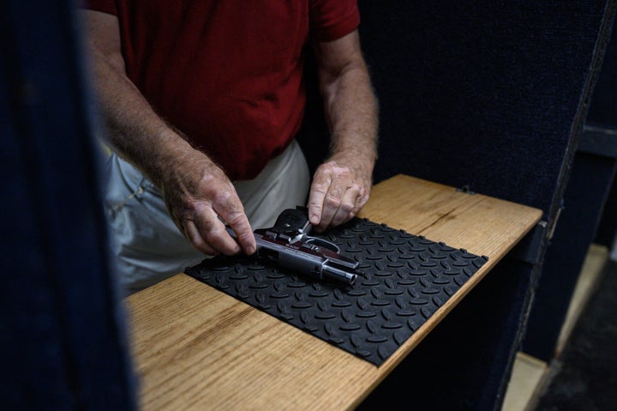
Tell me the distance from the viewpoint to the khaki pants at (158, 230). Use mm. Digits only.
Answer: 1144
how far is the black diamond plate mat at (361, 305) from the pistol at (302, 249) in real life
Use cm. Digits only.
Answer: 11
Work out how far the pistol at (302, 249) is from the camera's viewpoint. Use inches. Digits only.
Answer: 30
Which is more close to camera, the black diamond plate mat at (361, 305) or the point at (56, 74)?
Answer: point at (56, 74)
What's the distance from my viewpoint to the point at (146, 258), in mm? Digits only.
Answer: 1170
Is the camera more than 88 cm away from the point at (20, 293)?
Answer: No.
